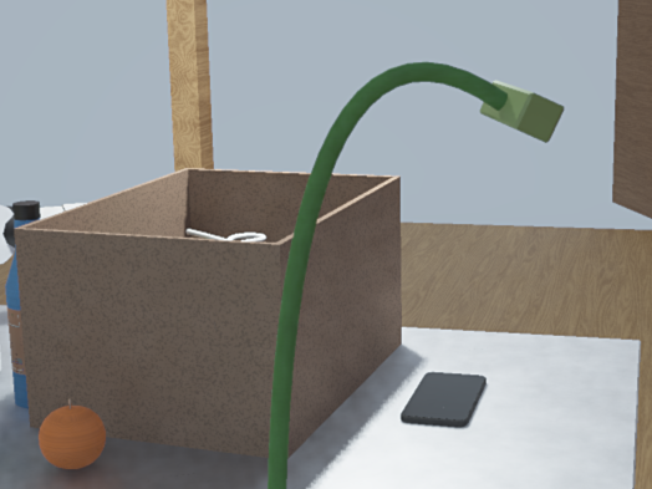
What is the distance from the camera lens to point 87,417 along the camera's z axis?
1.177 metres

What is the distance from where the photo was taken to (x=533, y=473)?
116.0cm

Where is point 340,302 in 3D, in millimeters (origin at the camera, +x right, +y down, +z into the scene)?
(16, 64, 1329)

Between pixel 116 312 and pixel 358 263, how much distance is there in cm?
29.7

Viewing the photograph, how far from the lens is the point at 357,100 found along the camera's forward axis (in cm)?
77.0

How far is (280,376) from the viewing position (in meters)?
0.803

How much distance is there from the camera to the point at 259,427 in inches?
47.43

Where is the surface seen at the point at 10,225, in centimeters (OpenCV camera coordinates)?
(-42.9, -2.5, 163.5)

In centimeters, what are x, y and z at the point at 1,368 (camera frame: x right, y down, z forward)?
(-40.5, 15.5, 150.1)

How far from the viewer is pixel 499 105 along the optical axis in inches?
30.79

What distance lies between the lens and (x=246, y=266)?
46.09 inches

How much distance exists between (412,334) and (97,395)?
0.495 m

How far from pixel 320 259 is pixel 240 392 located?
16.5cm

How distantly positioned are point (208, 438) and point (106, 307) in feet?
0.557

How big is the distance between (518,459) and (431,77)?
54.0cm

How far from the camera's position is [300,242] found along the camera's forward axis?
0.785 metres

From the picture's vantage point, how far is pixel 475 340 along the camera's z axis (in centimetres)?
157.5
